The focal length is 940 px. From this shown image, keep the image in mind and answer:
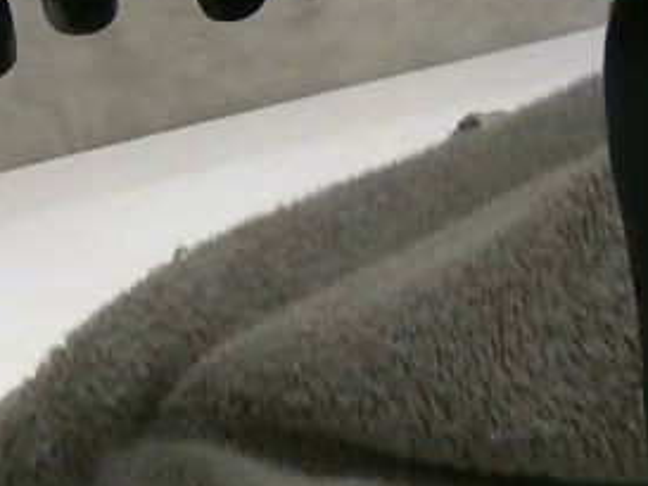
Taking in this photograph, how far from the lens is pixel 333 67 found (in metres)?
0.82

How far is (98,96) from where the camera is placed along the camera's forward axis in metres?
0.73

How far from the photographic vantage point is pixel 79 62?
28.25 inches

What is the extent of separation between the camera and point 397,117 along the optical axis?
76.1cm

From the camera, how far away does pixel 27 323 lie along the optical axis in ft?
1.66

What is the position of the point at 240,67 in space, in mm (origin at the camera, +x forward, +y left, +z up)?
(779, 69, 140)

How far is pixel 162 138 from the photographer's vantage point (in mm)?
743

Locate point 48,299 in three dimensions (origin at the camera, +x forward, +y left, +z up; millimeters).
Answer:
(527, 158, -33)

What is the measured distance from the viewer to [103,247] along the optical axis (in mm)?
583

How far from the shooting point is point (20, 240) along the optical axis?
595mm

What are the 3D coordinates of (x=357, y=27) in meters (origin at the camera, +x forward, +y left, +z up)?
(0.820, -0.026, 0.179)

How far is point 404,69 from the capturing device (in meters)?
0.85
